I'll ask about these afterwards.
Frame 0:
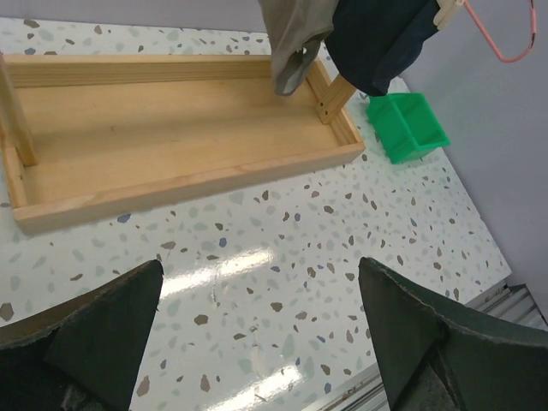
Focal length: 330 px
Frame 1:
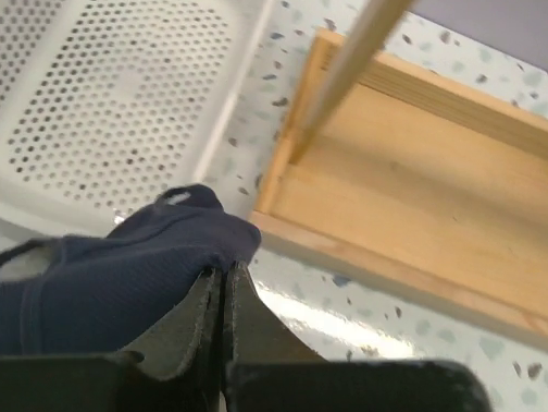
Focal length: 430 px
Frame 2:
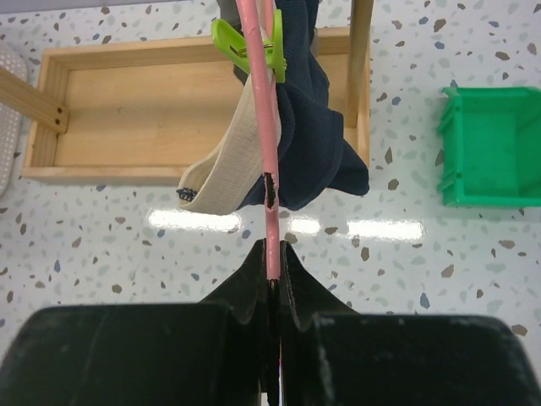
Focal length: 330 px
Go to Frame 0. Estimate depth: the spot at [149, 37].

Approximately 61.4 centimeters

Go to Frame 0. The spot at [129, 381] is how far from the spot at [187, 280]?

Approximately 37.1 centimeters

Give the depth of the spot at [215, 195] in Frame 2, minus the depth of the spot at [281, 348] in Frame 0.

-32.3 centimeters

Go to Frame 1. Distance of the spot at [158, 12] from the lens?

Approximately 48.2 centimeters

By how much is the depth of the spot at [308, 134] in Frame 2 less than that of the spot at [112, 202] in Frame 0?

23.5 centimeters

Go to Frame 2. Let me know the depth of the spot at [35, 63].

Approximately 65.5 centimeters

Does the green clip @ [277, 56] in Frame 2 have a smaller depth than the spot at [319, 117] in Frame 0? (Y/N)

Y

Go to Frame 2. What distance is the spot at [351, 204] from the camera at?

Approximately 50.9 centimeters

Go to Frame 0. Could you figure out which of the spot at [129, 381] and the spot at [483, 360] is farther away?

The spot at [129, 381]

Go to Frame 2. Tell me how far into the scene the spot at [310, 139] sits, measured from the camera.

Approximately 19.2 centimeters

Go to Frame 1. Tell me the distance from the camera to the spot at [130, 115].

Approximately 44.5 centimeters

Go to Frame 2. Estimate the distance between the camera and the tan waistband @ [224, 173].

Approximately 16.0 centimeters

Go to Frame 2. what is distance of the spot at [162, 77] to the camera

Approximately 59.4 centimeters

